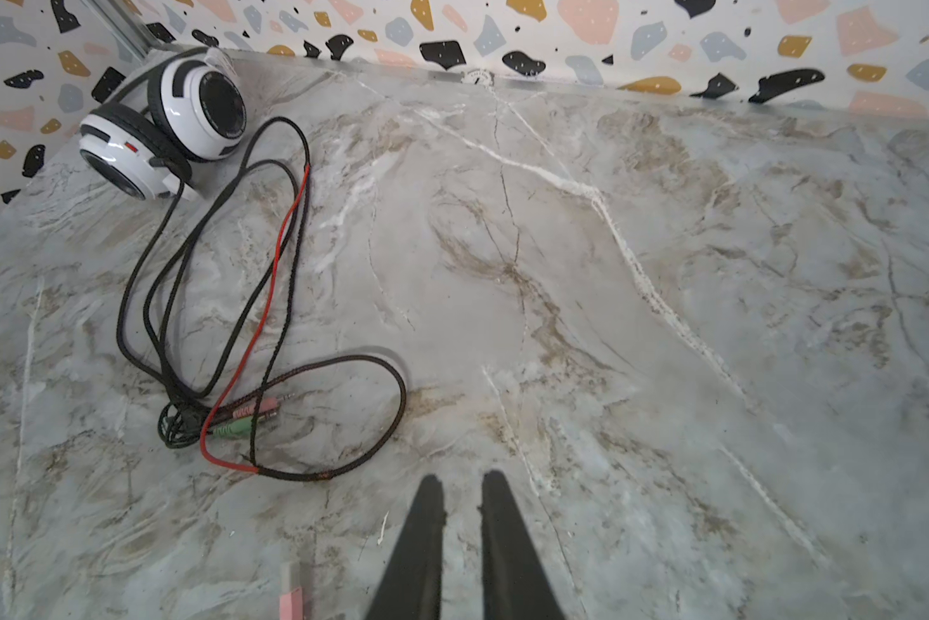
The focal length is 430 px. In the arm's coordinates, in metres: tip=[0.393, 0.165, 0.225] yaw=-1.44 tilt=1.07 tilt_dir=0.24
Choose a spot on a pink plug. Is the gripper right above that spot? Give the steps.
Pink plug: at (292, 589)
Going straight down, the gripper lands at: (527, 532)
Error right in the image ≈ -0.153 m
Error up in the image ≈ -0.027 m
Image right, in the arm's axes = (cos(yaw), sin(yaw)) = (cos(-1.44), sin(-1.44)) = (0.130, -0.991)
Image up, in the arm's axes = (-sin(yaw), cos(yaw)) = (0.991, 0.130)
Move = error right × image right + error up × image up = -0.153 × (0.130, -0.991) + (-0.027) × (0.991, 0.130) = (-0.047, 0.148) m
Target = tip + move = (0.393, 0.165) + (-0.047, 0.148) = (0.346, 0.313) m
Distance to move = √((-0.047)² + 0.148²) = 0.155 m
Lined up (within 0.02 m)? 0.155 ≥ 0.02, so no
